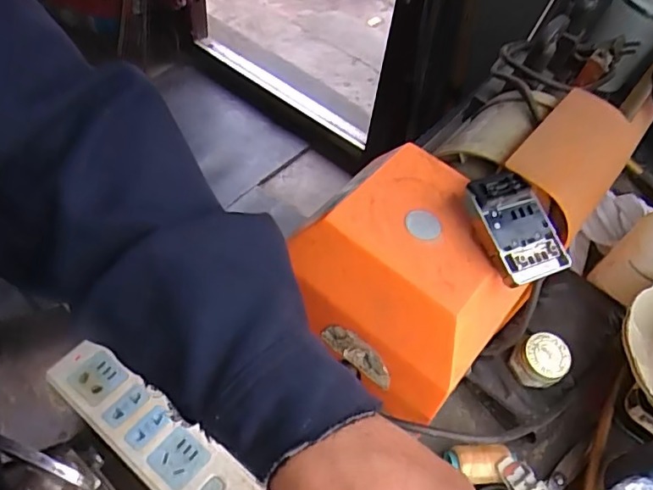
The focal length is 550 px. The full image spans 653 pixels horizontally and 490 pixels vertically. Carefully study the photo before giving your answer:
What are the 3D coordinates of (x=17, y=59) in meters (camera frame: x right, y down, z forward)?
(-0.139, -0.083, 0.243)

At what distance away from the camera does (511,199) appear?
0.358 metres

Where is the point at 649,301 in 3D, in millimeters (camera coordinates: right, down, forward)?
(255, 45, 440)

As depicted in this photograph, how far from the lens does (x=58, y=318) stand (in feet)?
3.566

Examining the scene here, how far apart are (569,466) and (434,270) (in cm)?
22.0

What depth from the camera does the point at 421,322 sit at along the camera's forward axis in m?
0.336

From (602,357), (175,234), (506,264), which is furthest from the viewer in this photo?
(602,357)

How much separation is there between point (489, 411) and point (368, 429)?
10.67 inches

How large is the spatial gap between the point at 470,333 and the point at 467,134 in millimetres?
173

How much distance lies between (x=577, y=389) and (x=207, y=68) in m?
1.554

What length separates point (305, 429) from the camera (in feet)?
0.715

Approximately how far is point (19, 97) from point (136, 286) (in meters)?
0.098

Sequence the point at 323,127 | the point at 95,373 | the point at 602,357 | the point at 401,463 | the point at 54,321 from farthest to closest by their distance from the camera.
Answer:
the point at 323,127 > the point at 54,321 > the point at 602,357 > the point at 95,373 > the point at 401,463

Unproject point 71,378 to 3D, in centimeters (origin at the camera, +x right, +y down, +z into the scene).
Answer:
(-18.5, 9.7, 39.4)

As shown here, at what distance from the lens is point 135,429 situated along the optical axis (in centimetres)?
38.6

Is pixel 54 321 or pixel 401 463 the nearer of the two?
pixel 401 463

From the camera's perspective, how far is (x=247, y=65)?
5.896 ft

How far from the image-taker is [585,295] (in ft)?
1.664

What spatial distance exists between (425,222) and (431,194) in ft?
0.079

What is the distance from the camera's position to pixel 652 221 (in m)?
0.458

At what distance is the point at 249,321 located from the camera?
236mm

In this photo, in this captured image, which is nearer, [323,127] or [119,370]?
[119,370]

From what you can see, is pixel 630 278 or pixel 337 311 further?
pixel 630 278
